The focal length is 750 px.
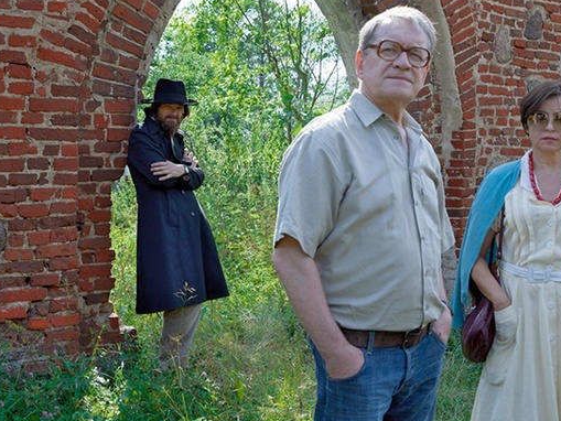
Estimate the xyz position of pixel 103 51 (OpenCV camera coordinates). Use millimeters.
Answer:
(-1109, -998, 4823)

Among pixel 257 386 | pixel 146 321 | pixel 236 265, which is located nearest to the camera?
pixel 257 386

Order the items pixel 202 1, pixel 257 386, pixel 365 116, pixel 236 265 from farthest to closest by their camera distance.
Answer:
pixel 202 1 > pixel 236 265 > pixel 257 386 > pixel 365 116

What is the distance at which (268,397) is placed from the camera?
13.9 ft

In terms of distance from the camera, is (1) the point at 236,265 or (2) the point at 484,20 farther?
(1) the point at 236,265

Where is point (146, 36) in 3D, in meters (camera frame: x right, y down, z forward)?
(-0.88, -1.14, 5.03)

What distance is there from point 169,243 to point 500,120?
11.3ft

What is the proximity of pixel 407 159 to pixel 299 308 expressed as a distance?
0.63 metres

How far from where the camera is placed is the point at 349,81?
275 inches

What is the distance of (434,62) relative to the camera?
6677 mm

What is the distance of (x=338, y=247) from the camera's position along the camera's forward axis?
91.0 inches

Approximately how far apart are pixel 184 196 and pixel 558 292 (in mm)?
2509

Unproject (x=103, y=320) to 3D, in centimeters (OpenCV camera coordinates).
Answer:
(-115, 71, 494)

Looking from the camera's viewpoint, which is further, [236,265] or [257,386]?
[236,265]

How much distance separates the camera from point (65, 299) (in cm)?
457

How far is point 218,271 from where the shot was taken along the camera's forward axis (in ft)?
16.4

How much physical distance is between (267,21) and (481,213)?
42.3ft

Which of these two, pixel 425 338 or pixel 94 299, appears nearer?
pixel 425 338

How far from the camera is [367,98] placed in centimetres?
243

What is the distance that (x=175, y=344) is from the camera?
4.89 meters

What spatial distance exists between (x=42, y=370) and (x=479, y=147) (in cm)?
404

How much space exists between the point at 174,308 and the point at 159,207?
625 millimetres

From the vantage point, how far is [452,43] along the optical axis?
21.4ft
